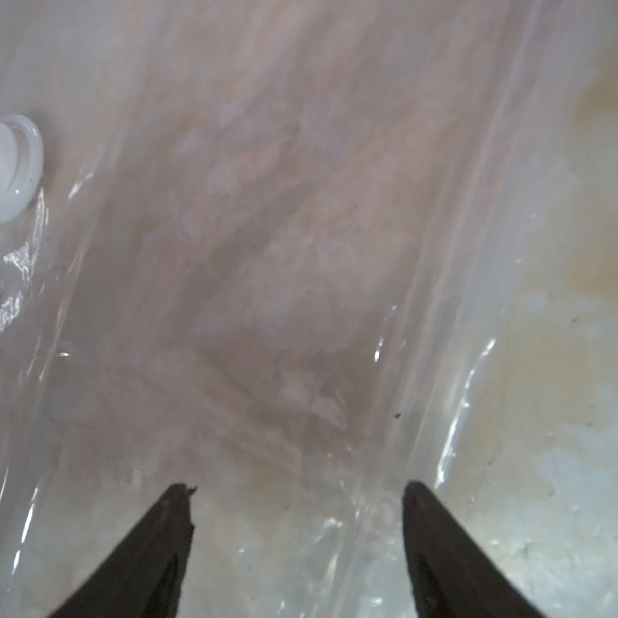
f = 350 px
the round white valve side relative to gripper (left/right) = left
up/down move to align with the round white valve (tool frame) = up 6.9 centimeters
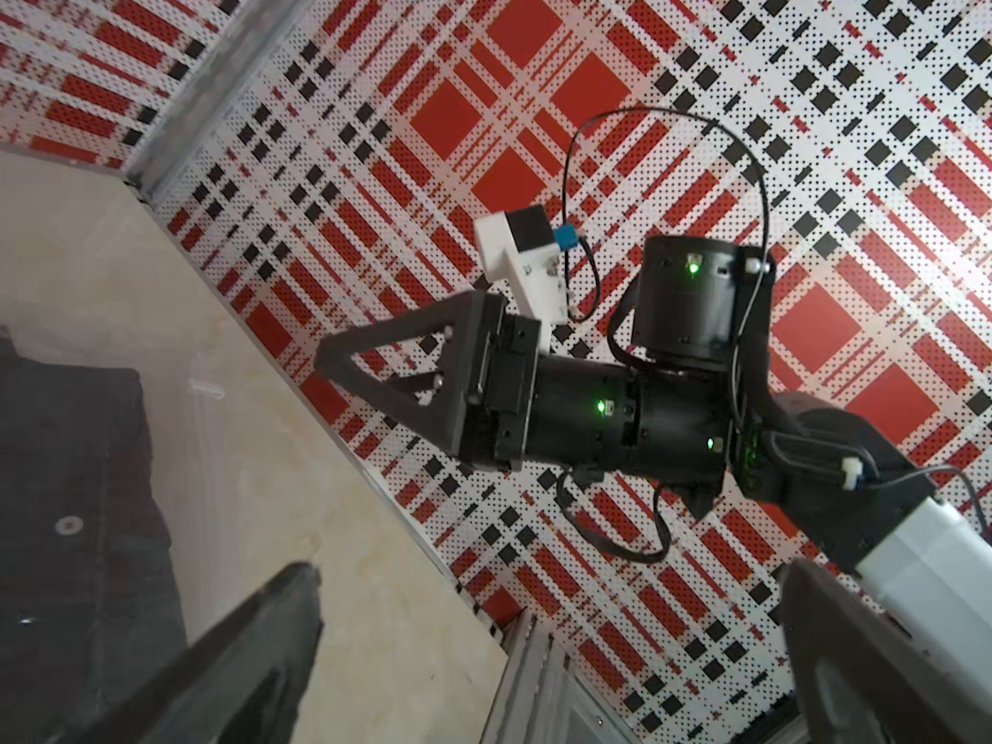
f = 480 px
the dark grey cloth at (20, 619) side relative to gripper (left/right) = left
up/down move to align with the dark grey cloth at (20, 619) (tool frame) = down 14.9 centimeters
